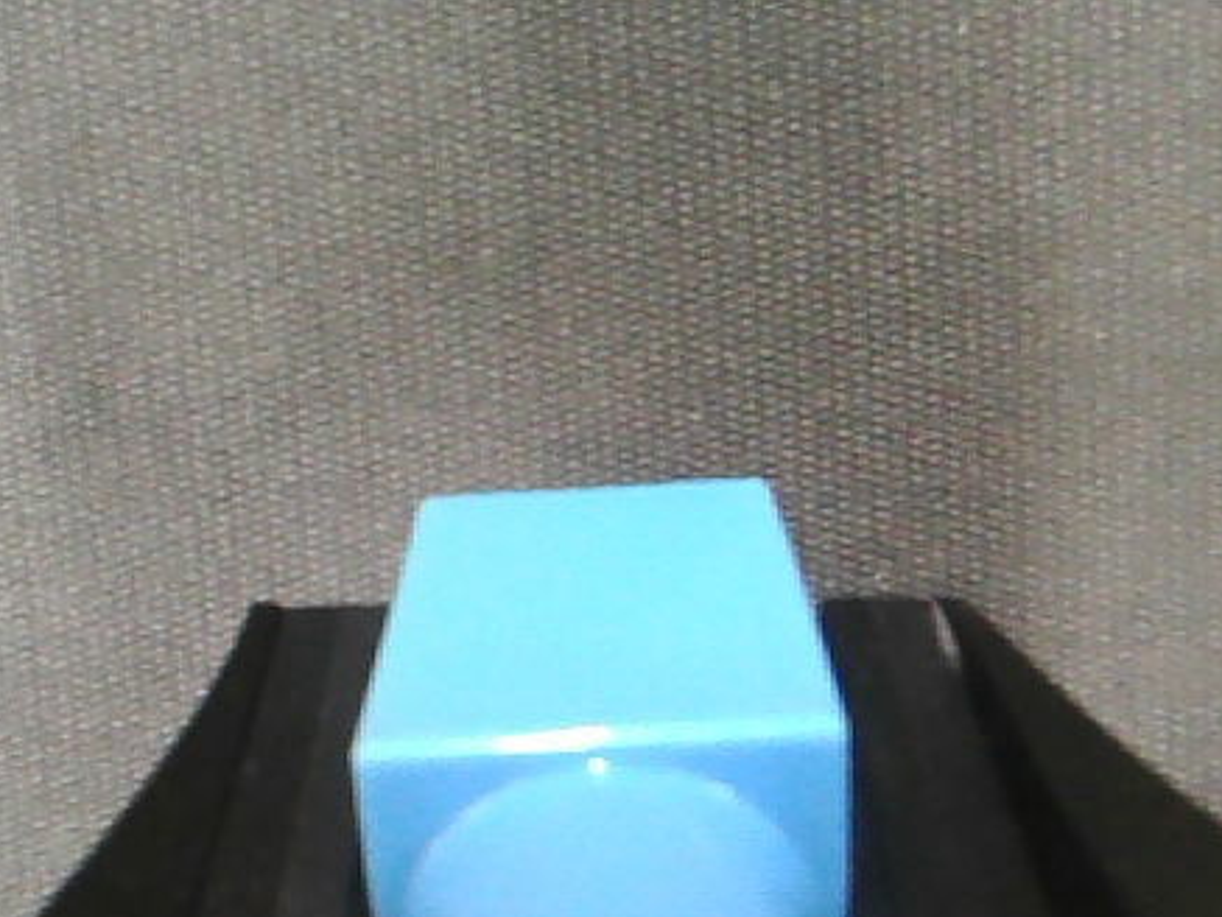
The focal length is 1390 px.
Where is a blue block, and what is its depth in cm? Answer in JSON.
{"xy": [599, 753], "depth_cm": 8.1}
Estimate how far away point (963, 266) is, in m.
0.181
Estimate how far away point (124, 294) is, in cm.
18.6
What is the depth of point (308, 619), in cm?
10.7
